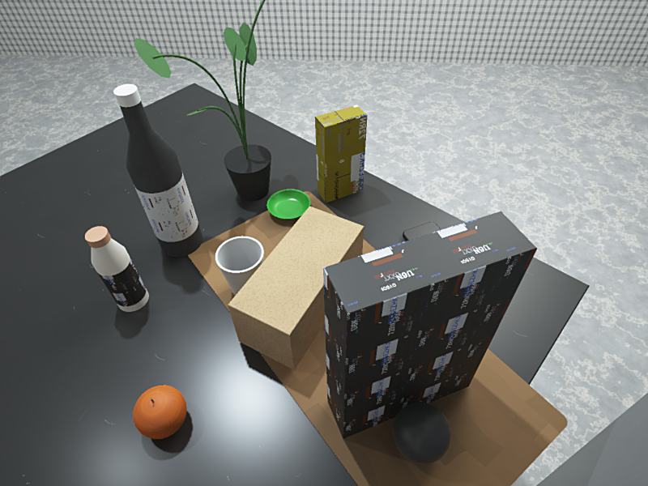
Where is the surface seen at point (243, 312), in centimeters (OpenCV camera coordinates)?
(-10.8, 9.3, 60.3)

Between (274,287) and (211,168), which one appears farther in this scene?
(211,168)

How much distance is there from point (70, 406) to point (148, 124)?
0.409 metres

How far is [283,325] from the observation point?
0.588 metres

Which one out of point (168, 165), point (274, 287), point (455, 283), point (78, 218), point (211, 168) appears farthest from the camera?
point (211, 168)

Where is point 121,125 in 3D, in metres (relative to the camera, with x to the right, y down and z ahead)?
(-0.493, -0.284, 1.093)

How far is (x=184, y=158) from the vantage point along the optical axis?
1.001 meters

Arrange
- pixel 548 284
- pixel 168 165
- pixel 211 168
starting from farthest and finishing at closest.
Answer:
pixel 211 168 > pixel 548 284 > pixel 168 165

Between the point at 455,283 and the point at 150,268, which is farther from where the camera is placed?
the point at 150,268

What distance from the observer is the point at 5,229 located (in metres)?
0.860

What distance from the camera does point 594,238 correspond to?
207.0cm

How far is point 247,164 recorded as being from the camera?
33.41 inches

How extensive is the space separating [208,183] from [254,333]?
0.424 m

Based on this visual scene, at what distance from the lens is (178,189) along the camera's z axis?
0.711 meters

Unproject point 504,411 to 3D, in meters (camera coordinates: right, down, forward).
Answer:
(0.242, 0.227, 0.604)

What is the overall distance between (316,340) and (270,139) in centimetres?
54.1

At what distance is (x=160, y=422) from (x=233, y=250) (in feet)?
0.904

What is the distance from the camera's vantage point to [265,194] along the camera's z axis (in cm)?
90.5

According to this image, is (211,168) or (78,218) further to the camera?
(211,168)

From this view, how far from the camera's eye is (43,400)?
2.068 feet

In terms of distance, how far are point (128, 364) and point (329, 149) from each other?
47.7cm

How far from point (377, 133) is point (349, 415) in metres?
2.320

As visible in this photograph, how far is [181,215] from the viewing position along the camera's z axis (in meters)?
0.740
